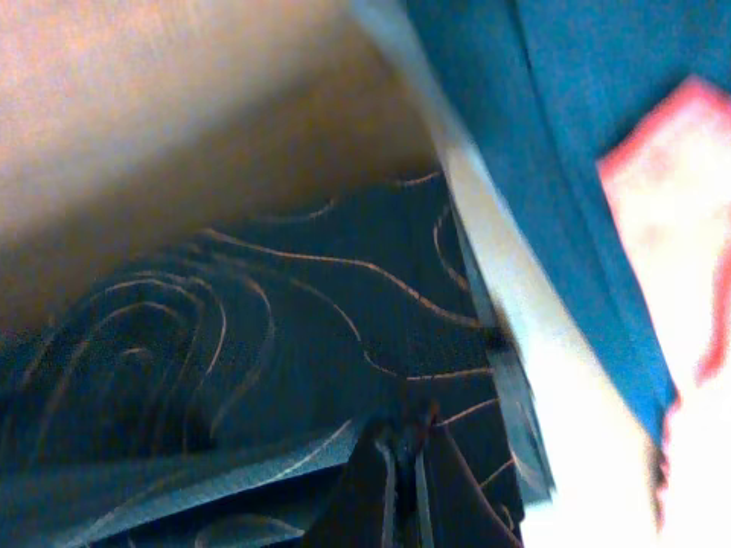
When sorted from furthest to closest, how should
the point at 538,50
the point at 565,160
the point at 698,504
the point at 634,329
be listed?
the point at 698,504, the point at 634,329, the point at 565,160, the point at 538,50

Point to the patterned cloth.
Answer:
[194,379]

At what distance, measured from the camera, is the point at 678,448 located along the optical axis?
0.24 meters

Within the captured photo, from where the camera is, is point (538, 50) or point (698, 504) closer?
point (538, 50)

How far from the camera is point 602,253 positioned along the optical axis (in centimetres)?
20.4

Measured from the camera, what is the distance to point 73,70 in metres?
0.18

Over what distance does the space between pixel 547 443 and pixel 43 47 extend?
11.17 inches

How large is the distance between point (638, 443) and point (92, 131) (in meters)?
0.30

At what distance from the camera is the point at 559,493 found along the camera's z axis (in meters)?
0.28

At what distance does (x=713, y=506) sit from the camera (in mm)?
241

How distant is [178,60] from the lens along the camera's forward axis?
0.581ft

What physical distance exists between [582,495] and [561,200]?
0.19 m

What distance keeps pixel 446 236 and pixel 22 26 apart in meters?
0.16

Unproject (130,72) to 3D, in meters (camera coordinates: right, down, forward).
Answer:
(-0.082, -0.071, 0.178)

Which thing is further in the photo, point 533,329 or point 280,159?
point 533,329

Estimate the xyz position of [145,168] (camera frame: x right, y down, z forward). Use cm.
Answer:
(-8.3, -4.0, 19.3)

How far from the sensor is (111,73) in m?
0.18

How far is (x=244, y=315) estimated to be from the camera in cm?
19.5
